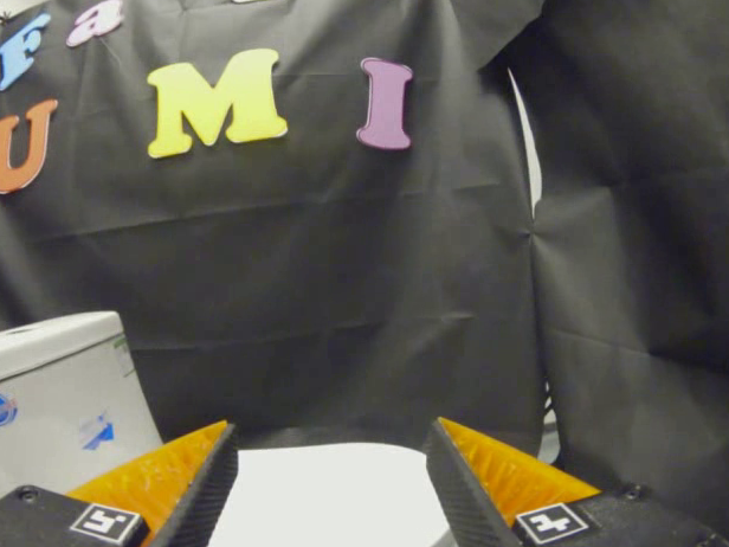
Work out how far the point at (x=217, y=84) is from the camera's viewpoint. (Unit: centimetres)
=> Approximately 88.0 centimetres.
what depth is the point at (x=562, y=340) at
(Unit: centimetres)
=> 81.9 centimetres.
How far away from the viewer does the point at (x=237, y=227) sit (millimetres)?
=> Roughly 979 millimetres from the viewpoint.
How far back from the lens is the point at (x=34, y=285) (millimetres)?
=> Roughly 832 millimetres from the viewpoint.
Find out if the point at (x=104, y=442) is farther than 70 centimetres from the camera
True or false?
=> false
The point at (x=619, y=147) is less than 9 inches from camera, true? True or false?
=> false
